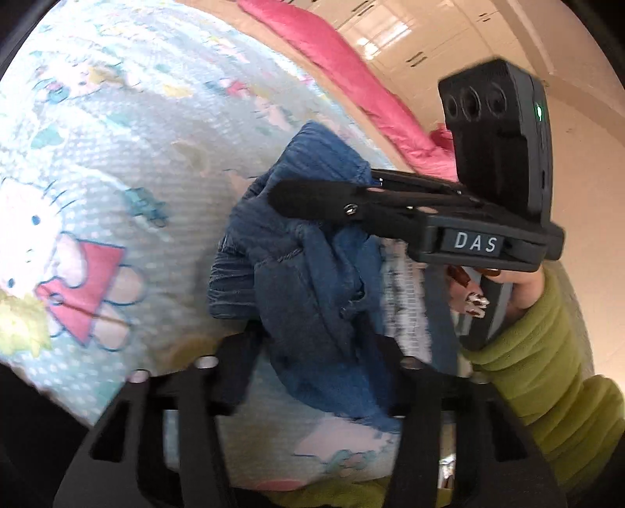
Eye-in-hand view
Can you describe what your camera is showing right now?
A bunched-up piece of blue denim is held above a light blue bed cover with cartoon prints. A black gripper device labelled DAS, held by a hand in a green sleeve, is reaching in from the right, and black gripper jaws are at the bottom edge. Pink fabric and glossy cream cabinets are in the background.

Tell me the distance from the viewpoint to point (250, 279). (in cm)
Point (250, 279) sits about 10.2 cm away.

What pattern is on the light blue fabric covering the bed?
It has white dots and cartoon characters, including a white cat-like figure in pink.

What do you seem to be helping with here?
Handling or folding a denim garment

Say how far the pink quilt located at (352, 78) is from point (486, 214). (in cm)
Best guess: 92.0 cm.

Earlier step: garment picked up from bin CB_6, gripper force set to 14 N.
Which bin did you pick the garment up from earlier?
Bin CB_6

Of the light blue cartoon-print bedspread located at (117, 156) and the pink quilt located at (352, 78), which lies nearer to the camera?
I'd say the light blue cartoon-print bedspread.

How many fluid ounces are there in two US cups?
Two US cups hold 16 US fluid ounces.

